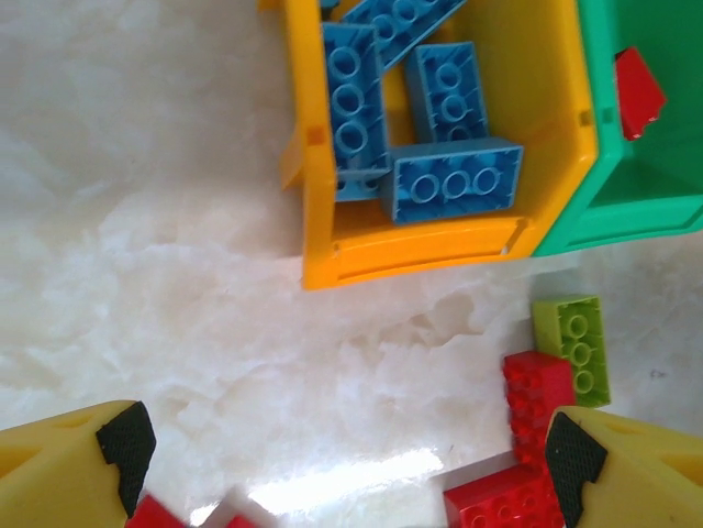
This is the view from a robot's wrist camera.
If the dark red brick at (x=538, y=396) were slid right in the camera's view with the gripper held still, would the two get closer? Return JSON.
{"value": "no"}
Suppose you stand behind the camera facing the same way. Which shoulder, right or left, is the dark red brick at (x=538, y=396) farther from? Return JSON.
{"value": "left"}
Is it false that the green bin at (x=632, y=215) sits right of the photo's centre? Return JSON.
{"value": "no"}
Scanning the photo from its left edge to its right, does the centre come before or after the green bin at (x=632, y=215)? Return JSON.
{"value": "before"}
